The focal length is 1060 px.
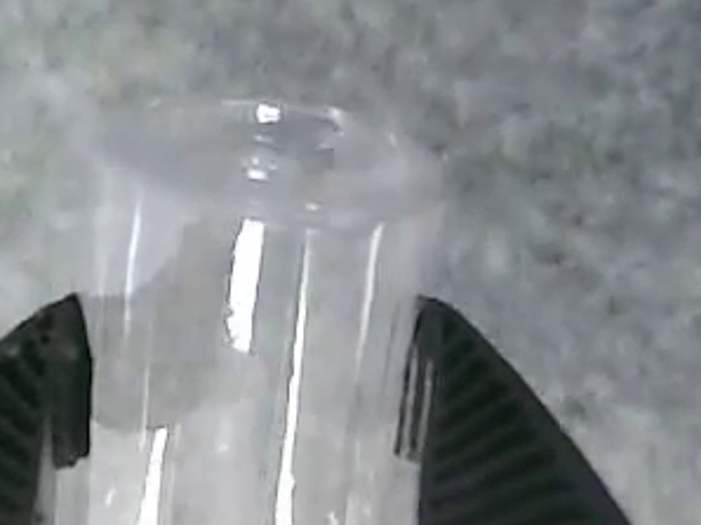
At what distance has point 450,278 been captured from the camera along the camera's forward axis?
16.0cm

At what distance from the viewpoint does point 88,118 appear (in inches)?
6.77

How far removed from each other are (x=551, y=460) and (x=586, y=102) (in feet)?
0.18

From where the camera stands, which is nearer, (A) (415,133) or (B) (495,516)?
(B) (495,516)

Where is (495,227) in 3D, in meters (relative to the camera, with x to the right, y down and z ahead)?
(0.021, -0.005, 0.155)

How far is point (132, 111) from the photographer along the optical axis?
0.17 m

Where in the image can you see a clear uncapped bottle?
[250,288]

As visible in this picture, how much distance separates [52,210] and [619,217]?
94 mm

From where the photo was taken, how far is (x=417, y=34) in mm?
150

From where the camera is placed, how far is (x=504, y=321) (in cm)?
15.9

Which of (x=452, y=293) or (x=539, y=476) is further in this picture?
(x=452, y=293)

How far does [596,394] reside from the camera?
0.516ft

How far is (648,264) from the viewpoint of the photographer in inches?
5.87

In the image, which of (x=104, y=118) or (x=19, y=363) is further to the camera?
(x=104, y=118)

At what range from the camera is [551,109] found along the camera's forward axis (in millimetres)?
147

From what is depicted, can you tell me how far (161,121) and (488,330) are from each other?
0.198 ft

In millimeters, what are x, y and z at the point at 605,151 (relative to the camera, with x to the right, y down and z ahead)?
(35, -15, 146)

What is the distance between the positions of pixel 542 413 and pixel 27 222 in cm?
10.4
